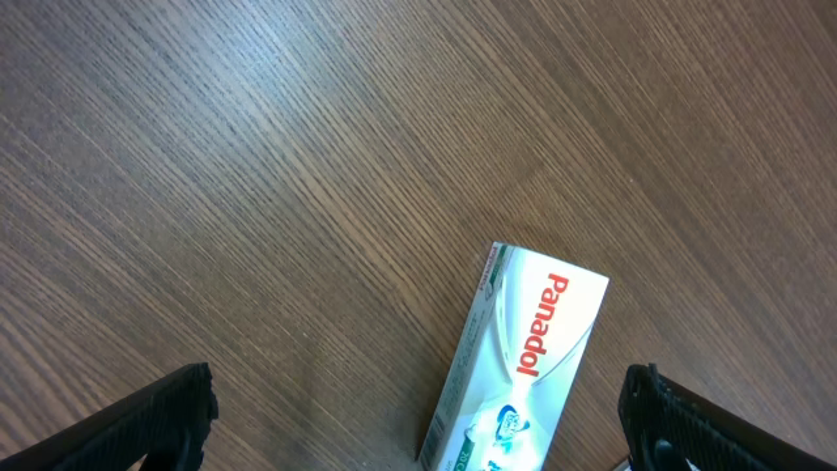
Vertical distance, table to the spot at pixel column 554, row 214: 0.000 meters
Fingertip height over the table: 0.108 meters
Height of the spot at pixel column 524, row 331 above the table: 0.024 meters
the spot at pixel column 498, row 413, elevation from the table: 0.025 meters
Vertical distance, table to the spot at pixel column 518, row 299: 0.024 meters
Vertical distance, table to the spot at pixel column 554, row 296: 0.024 meters
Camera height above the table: 0.199 meters
